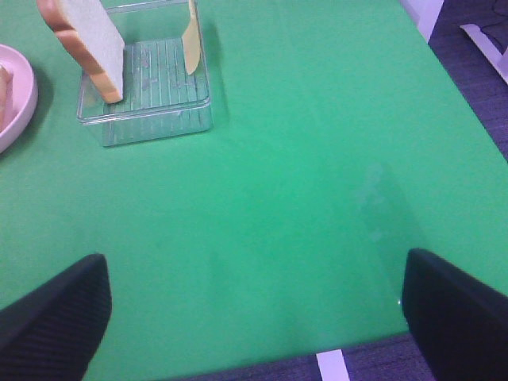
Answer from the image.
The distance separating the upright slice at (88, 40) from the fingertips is 36.8 cm.
